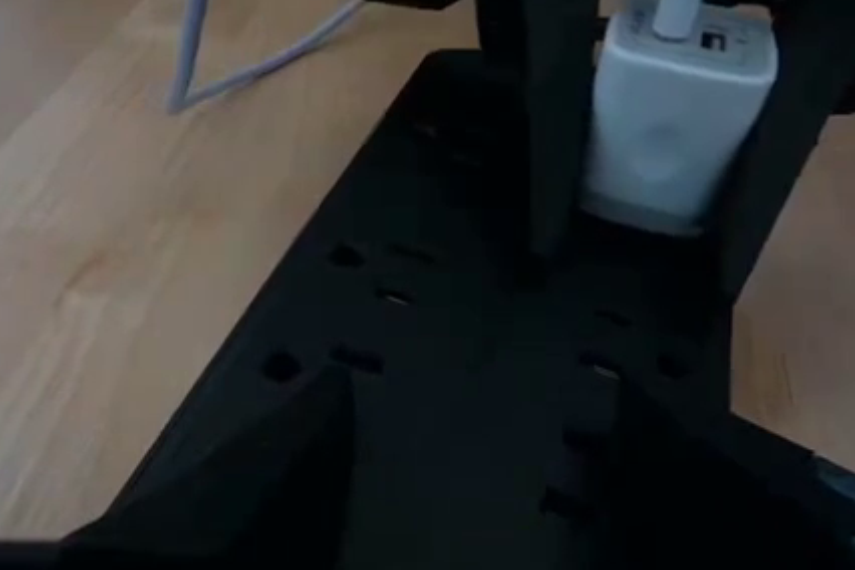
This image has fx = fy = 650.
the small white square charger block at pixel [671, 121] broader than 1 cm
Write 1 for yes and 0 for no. 1
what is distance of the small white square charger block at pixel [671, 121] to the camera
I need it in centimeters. 10.5 cm
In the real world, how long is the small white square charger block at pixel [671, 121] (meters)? 0.036 m
